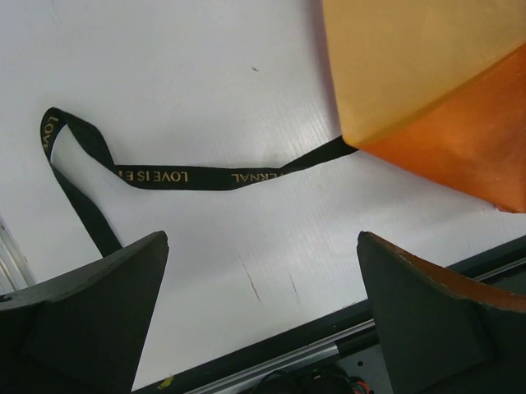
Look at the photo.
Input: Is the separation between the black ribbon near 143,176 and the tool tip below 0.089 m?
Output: No.
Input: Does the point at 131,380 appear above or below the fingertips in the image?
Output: Below.
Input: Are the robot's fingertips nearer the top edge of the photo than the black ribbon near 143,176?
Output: No.
